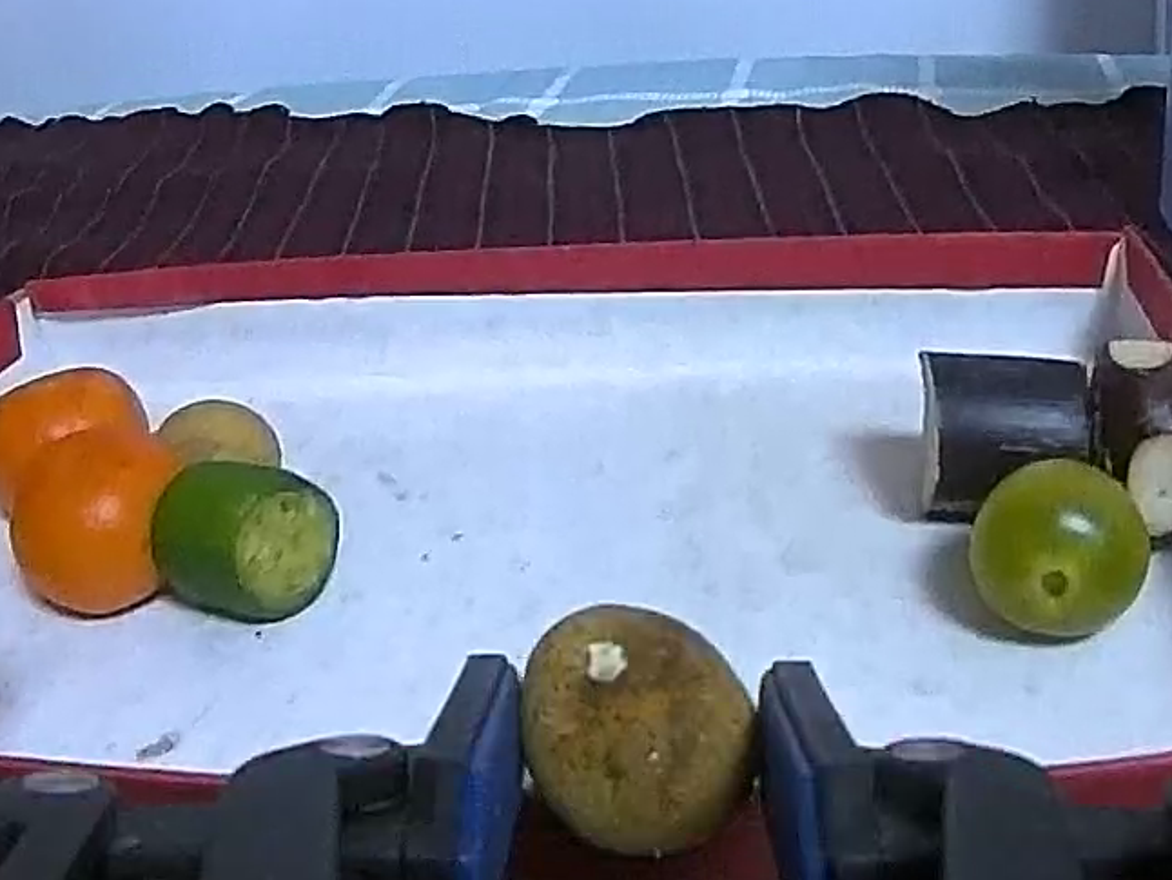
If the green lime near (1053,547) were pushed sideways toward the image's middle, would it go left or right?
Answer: Left.
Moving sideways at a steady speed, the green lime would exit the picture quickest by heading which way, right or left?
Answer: Right.
